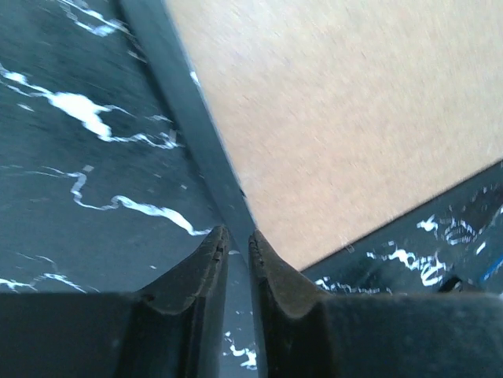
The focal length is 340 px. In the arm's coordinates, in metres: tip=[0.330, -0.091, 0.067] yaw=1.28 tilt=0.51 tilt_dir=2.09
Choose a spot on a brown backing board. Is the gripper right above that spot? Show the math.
Brown backing board: at (374, 96)
Where the gripper would land: (206, 184)
Gap right in the picture ≈ 0.096 m
Gap up in the picture ≈ 0.042 m
Picture right, in the arm's axes = (cos(yaw), sin(yaw)) = (cos(1.28), sin(1.28)) = (0.287, 0.958)
Picture up, in the arm's axes = (-sin(yaw), cos(yaw)) = (-0.958, 0.287)
Move = gap right × picture right + gap up × picture up = 0.096 × (0.287, 0.958) + 0.042 × (-0.958, 0.287) = (-0.013, 0.104) m
Goal = tip + move = (0.330, -0.091) + (-0.013, 0.104) = (0.317, 0.013) m
Length of the move = √((-0.013)² + 0.104²) = 0.105 m
Lined up (within 0.02 m)? 0.105 ≥ 0.02, so no
